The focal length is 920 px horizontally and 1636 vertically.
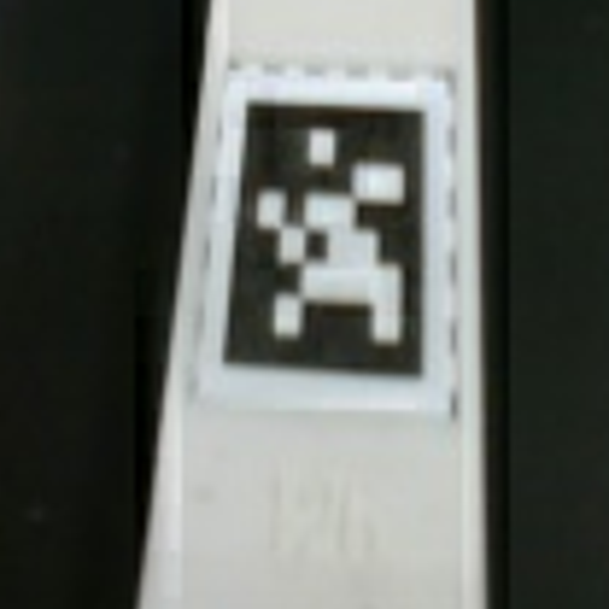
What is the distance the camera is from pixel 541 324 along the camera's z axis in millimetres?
126

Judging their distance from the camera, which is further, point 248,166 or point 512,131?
point 512,131

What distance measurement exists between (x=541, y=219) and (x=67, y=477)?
0.068 metres

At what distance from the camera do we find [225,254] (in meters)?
0.095

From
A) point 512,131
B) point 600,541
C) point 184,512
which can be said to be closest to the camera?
point 184,512

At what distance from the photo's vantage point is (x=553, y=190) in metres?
0.133

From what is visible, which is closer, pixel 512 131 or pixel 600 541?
pixel 600 541

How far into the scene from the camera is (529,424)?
121 millimetres

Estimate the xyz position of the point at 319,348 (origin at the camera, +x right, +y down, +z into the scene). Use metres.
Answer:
(0.001, 0.002, 0.090)

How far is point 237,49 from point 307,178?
0.56 inches

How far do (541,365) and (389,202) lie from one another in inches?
1.48

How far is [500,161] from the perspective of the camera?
135 mm

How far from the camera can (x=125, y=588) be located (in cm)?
11.6

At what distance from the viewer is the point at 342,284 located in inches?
3.65

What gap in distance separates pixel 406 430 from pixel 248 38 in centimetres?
3.5

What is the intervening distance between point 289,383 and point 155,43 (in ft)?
0.222

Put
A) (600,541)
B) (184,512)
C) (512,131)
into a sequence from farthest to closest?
(512,131) → (600,541) → (184,512)

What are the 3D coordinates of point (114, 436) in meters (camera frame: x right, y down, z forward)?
(-0.025, 0.010, 0.123)

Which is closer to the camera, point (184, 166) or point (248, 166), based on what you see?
point (248, 166)

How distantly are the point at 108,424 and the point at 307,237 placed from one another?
0.041 metres

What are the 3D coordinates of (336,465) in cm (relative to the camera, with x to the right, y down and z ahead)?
(0.3, 0.8, 8.6)

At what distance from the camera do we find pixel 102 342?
0.422 feet

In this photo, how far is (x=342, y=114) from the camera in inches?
3.96
